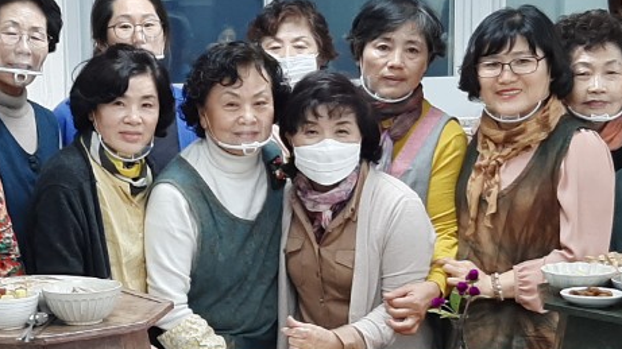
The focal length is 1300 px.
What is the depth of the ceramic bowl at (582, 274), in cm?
255.1
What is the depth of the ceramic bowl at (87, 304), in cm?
227.4
